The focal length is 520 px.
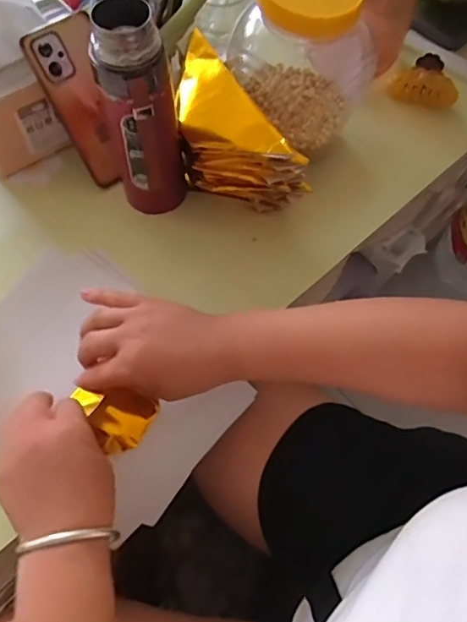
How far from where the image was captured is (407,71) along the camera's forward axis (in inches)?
24.31

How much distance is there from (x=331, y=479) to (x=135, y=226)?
0.335m

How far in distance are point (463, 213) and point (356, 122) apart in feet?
1.537

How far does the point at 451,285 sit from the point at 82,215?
0.800 metres

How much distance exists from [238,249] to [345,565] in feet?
1.032

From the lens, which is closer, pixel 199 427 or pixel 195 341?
pixel 195 341

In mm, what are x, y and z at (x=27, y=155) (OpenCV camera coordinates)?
(-229, -173, 572)

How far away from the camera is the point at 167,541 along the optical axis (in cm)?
73.4

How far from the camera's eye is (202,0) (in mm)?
518

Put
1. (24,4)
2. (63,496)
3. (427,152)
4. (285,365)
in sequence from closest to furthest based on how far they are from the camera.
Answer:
(63,496)
(285,365)
(24,4)
(427,152)

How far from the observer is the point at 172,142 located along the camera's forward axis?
19.19 inches

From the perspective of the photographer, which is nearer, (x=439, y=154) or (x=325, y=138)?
(x=325, y=138)

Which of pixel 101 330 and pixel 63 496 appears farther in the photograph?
pixel 101 330

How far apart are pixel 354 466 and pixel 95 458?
27.0 centimetres

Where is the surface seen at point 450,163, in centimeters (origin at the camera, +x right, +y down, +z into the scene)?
(26.9, -18.3, 62.3)

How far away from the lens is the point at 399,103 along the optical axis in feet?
2.049

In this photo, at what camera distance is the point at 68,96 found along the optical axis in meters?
0.523

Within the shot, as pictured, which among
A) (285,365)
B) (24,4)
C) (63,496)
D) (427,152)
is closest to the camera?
(63,496)

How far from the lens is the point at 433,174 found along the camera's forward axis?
614 mm

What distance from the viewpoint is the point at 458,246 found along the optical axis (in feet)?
3.225

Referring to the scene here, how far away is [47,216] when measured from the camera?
568 millimetres

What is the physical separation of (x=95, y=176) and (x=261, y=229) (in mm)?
196

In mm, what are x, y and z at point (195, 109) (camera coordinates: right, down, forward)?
(-38, -201, 504)
